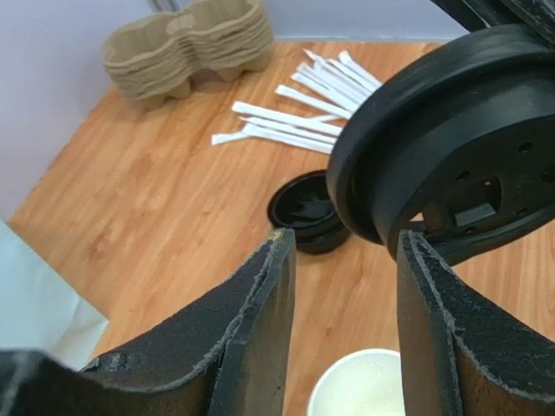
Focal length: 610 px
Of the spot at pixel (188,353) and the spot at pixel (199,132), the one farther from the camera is the spot at pixel (199,132).
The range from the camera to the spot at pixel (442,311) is 4 inches.
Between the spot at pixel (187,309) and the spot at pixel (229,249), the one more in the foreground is the spot at pixel (187,309).
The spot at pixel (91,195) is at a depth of 30 inches.
